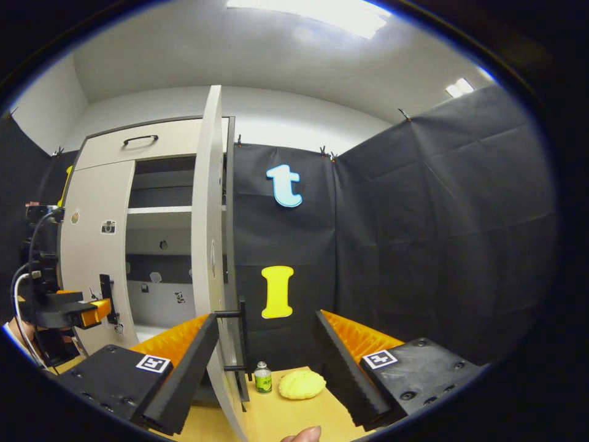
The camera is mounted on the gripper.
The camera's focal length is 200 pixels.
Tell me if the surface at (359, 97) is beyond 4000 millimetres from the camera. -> No.
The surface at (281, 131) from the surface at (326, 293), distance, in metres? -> About 1.190 metres.
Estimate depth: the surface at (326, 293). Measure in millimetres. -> About 1008 millimetres.
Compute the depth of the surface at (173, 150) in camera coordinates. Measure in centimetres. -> About 41.4 centimetres.
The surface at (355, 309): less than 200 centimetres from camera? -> Yes.
